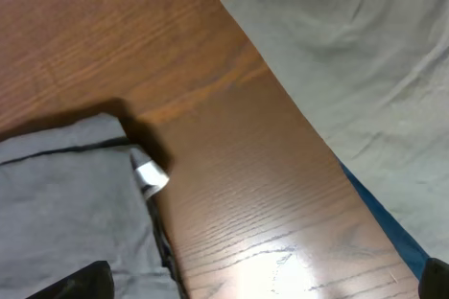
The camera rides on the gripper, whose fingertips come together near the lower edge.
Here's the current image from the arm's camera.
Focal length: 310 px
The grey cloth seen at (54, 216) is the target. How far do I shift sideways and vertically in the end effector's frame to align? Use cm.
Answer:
Left by 24 centimeters and down by 12 centimeters.
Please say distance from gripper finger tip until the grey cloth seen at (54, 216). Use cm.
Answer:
35 centimeters.
